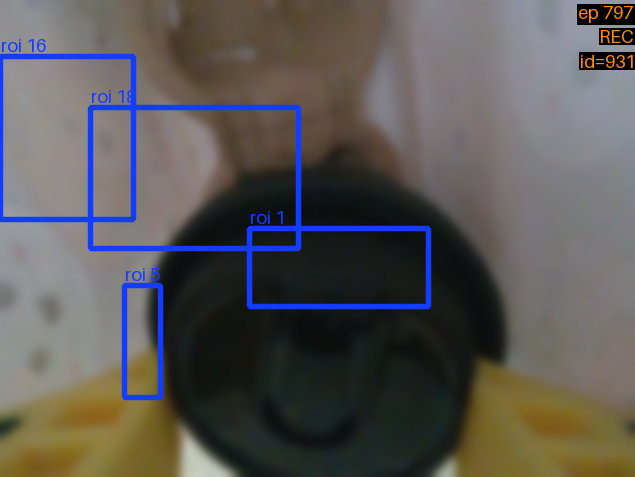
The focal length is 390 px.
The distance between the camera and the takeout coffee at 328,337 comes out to 81 mm.
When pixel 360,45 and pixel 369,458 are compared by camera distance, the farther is pixel 360,45.
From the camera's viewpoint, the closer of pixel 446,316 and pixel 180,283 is pixel 446,316.
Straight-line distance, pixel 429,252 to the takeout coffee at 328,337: 30 mm.
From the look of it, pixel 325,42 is 116 mm from the camera.
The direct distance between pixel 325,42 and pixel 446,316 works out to 87 mm.
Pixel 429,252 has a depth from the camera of 89 mm.
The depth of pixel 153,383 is 79 mm.
